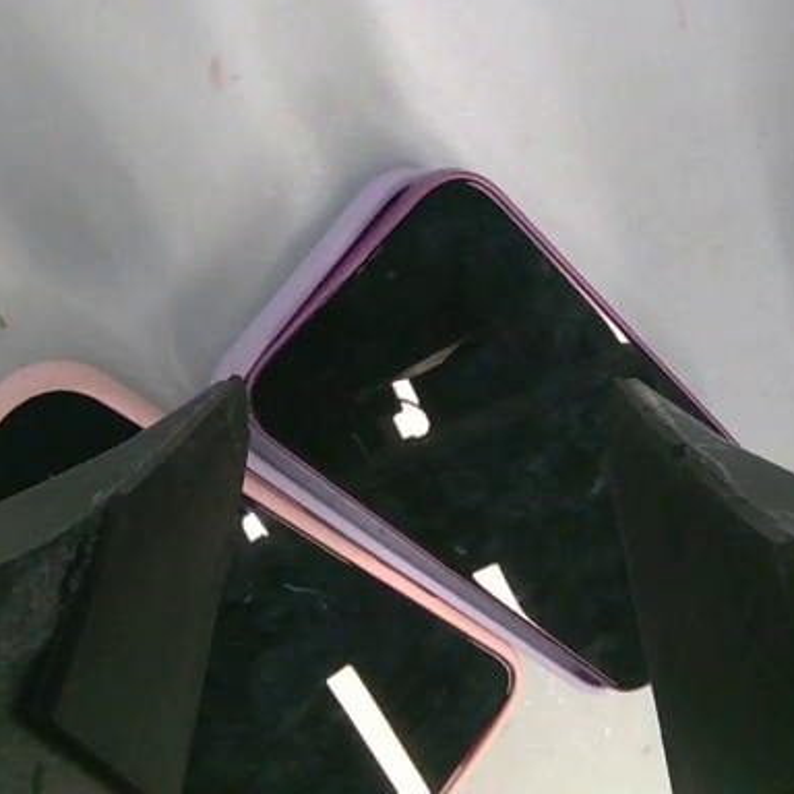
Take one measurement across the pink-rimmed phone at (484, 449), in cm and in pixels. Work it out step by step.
Real size ≈ 8.2 cm
Endpoints: (401, 573), (592, 290)
Size in pixels = √((592 - 401)² + (573 - 290)²) = 341 px
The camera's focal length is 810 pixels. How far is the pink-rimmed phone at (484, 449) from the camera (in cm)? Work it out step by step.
Depth = focal length × real size / size in pixels = 810 × 8.2 / 341 = 19.5 cm
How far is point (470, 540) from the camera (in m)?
0.198
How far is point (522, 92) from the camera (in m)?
0.191
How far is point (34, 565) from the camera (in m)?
0.072
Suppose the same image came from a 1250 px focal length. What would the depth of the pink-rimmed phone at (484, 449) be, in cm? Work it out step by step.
Depth = focal length × real size / size in pixels = 1250 × 8.2 / 341 = 30.1 cm
